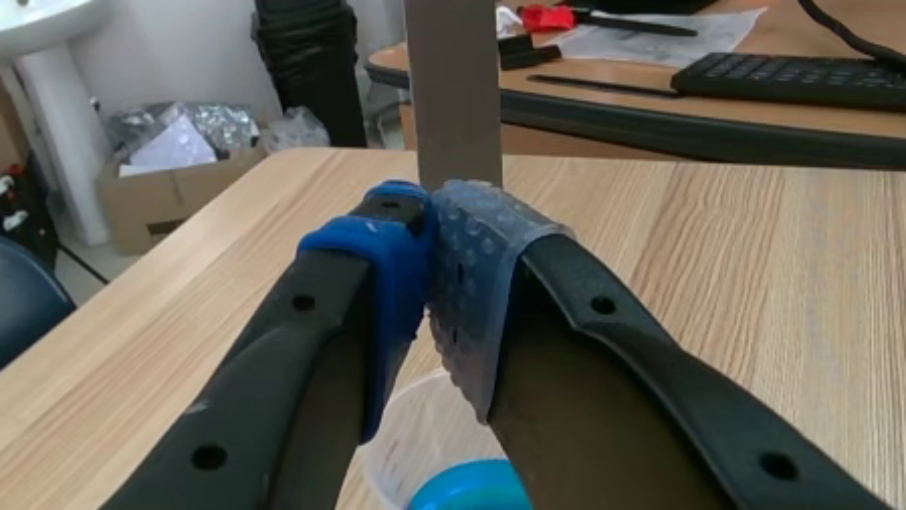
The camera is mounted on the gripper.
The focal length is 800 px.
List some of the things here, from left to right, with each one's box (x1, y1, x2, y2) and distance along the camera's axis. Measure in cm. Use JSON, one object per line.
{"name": "cardboard box", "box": [97, 149, 266, 256], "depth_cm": 219.3}
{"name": "clear plastic bag", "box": [260, 107, 331, 153], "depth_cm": 247.8}

